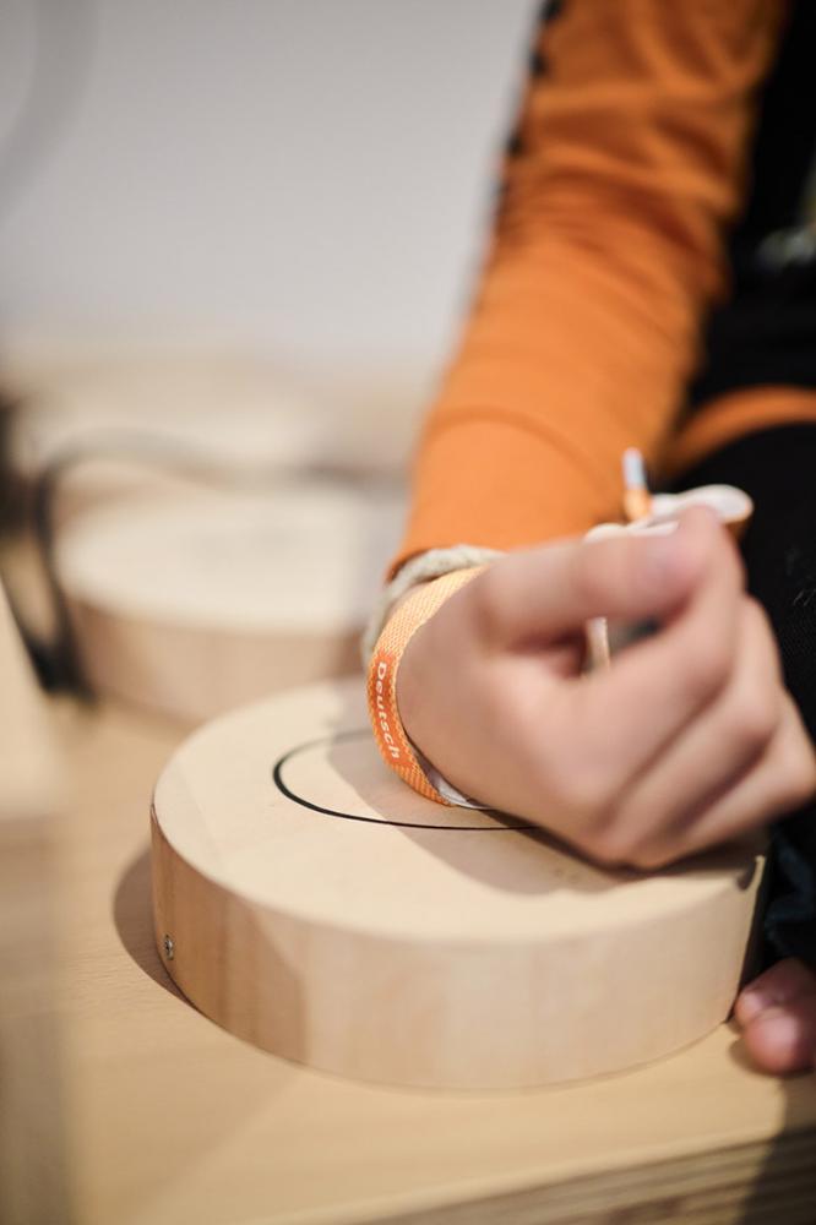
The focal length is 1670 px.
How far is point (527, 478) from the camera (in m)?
0.493
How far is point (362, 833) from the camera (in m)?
0.420
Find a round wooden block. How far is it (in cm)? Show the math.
Position in the image: (418, 916)
Edge pixels: (153, 838), (727, 1005)
Span in the image = sqrt((727 - 153)^2 + (1005 - 838)^2) = 598 px
Real span ≈ 14.2 cm
Distance = focal length * real span / span in the image = 1670 * 14.2 / 598 = 39.7 cm
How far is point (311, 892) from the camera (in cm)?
39.1
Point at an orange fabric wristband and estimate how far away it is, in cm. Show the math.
Position in the image: (390, 669)
Edge pixels: (392, 767), (424, 583)
Span in the image = sqrt((424 - 392)^2 + (767 - 583)^2) = 187 px
Real span ≈ 4.8 cm
Distance = focal length * real span / span in the image = 1670 * 4.8 / 187 = 42.9 cm
